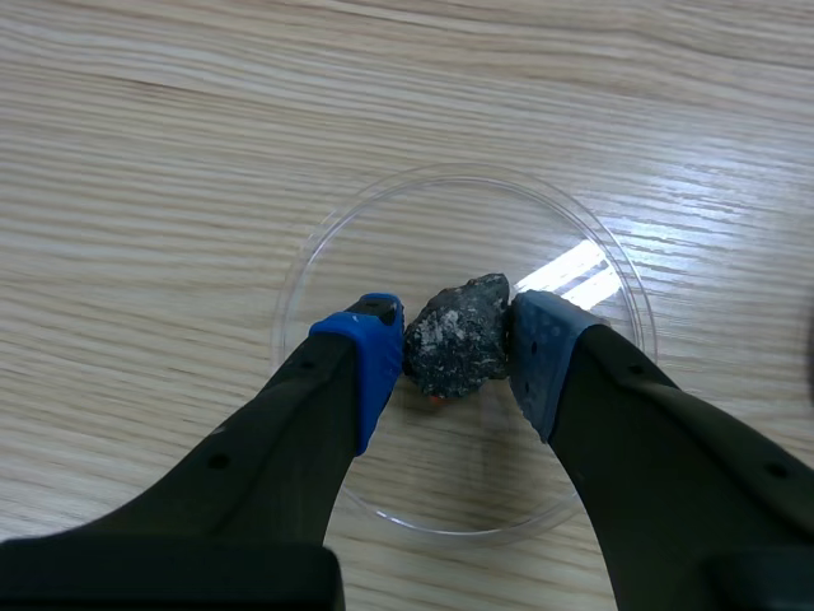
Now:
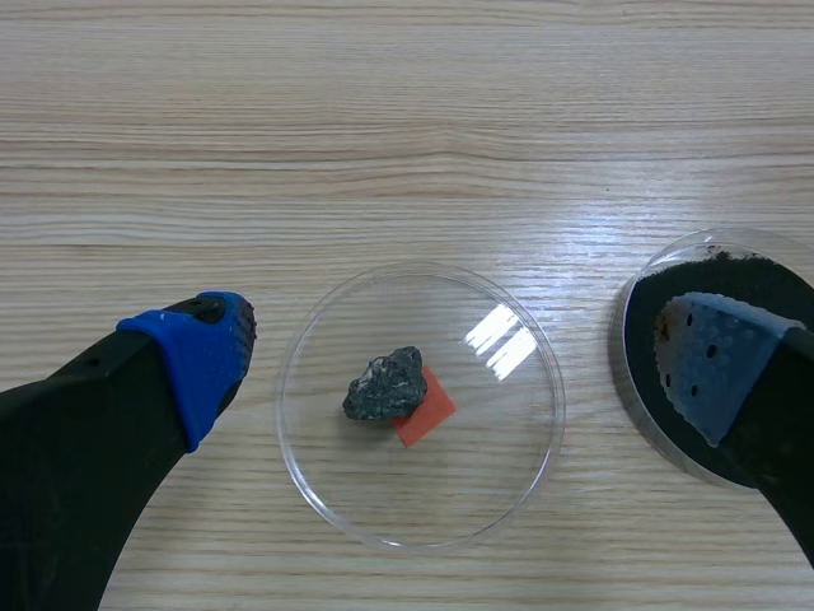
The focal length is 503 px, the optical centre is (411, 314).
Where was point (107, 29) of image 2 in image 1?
out of view
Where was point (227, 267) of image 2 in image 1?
[321, 140]
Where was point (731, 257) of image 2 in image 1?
out of view
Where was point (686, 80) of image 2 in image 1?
out of view
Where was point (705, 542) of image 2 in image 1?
out of view
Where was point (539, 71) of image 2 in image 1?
out of view
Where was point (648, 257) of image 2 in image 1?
out of view
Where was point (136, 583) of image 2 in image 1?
hidden
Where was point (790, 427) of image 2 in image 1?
on the gripper
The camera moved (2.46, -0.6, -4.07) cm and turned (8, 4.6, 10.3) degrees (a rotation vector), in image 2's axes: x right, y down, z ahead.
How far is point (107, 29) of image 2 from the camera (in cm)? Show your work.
In image 1: out of view, so can't triangulate
Estimated depth: about 22.1 cm
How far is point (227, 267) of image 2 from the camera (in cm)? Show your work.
In image 1: (321, 140)
Lens distortion: small
With the camera's turn undone = (321, 140) rotated by (-8, -4.6, -10.3) degrees = (259, 234)
Parallax in y = 234 - 267 = -33 px
Pixels from centre = 234 - 314 = -80 px
Depth = (focal length * move down - pixels from centre * move ahead) / parallax = (503 * (-0.6) - (-80) * (-4.07)) / (-33) = (-301.8 - 325.6) / (-33) = -627.4 / (-33) = 19.0 cm
